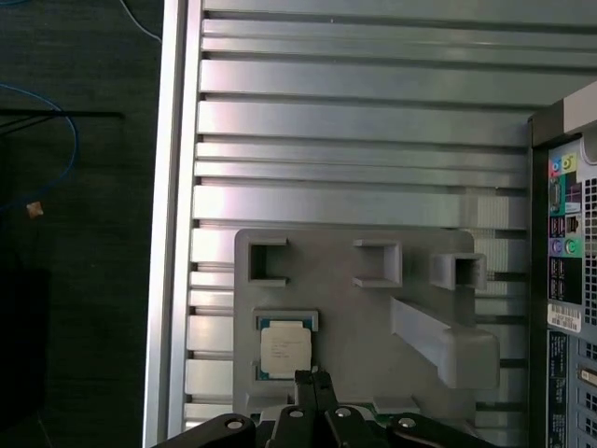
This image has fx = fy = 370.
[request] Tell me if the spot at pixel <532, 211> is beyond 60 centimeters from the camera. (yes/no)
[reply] No
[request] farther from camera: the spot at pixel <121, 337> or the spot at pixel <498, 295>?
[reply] The spot at pixel <121, 337>
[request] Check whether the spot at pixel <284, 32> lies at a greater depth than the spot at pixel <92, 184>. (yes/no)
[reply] No
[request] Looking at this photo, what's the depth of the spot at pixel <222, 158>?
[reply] Roughly 34.4 centimeters
